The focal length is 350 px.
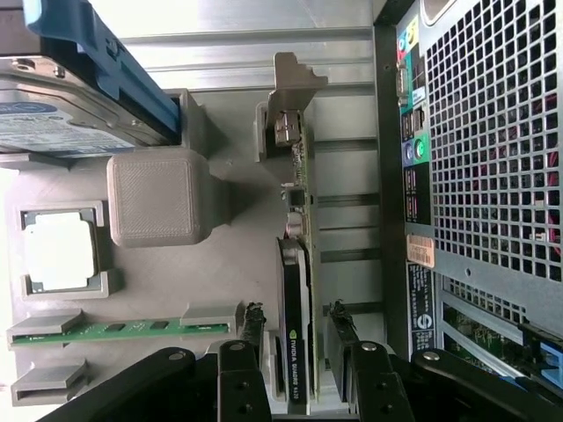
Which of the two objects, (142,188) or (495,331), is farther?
(495,331)

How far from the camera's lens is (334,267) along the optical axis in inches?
9.88

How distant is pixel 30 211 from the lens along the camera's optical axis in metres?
0.227

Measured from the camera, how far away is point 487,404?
0.079 metres

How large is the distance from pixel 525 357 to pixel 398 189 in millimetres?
129

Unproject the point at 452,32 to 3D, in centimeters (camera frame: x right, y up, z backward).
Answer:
(8.3, 8.8, -16.6)

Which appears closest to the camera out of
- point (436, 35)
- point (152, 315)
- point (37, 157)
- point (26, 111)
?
point (26, 111)

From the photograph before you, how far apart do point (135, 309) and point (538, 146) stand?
245mm

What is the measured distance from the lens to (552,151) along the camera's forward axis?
11.1 centimetres

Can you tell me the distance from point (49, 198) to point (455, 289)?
274 mm

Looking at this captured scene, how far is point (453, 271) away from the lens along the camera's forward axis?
6.91 inches

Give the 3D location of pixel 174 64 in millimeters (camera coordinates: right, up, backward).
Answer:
(-75, 106, -243)

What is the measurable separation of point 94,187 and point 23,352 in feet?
0.418

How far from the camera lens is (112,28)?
0.792 feet

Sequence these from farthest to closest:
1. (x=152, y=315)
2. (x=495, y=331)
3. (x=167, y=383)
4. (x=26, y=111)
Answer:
(x=152, y=315)
(x=495, y=331)
(x=26, y=111)
(x=167, y=383)

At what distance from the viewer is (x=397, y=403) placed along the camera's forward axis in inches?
2.98

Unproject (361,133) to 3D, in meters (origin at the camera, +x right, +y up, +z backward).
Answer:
(0.057, 0.059, -0.248)

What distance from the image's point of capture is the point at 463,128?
0.160 m

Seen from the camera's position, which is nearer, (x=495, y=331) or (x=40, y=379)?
(x=495, y=331)

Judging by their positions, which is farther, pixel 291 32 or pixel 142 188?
pixel 291 32

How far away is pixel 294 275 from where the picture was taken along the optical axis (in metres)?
0.168

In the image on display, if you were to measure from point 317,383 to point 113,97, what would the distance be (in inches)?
6.19

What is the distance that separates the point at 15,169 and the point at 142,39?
125 mm
